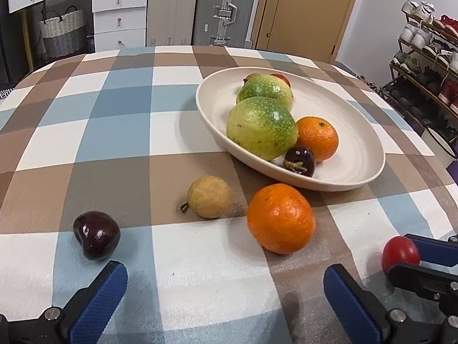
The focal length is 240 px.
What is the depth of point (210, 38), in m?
1.50
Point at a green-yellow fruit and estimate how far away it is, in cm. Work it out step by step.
Location: (210, 196)
Edges: (190, 187), (230, 207)
Size in pixels = √((230 - 190)² + (207 - 187)²) = 45 px
Physical size ≈ 3.1 cm
Depth = focal length × physical size / size in pixels = 240 × 3.1 / 45 = 16.5 cm
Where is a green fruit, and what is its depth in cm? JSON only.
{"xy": [260, 123], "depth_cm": 18.3}
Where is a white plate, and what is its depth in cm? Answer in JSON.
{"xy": [357, 161], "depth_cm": 24.8}
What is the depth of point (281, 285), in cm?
15.1
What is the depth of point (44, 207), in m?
0.16
